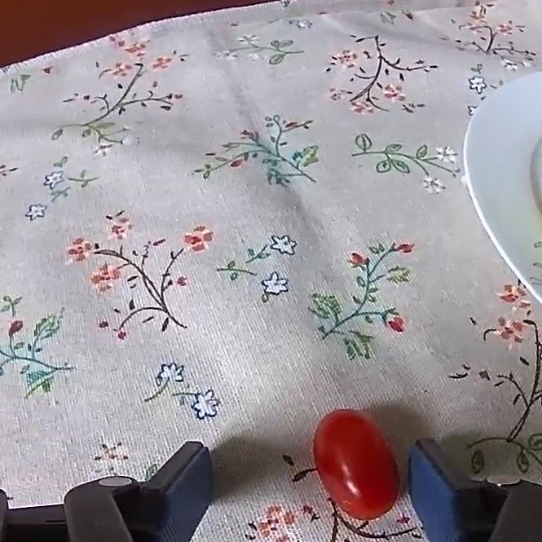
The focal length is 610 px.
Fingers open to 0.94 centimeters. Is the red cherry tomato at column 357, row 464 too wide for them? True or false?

True.

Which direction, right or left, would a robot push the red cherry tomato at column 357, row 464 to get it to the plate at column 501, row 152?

Right.

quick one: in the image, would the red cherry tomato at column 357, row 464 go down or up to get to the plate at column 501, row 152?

Up.

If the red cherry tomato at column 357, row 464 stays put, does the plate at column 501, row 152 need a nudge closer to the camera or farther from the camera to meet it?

Closer.

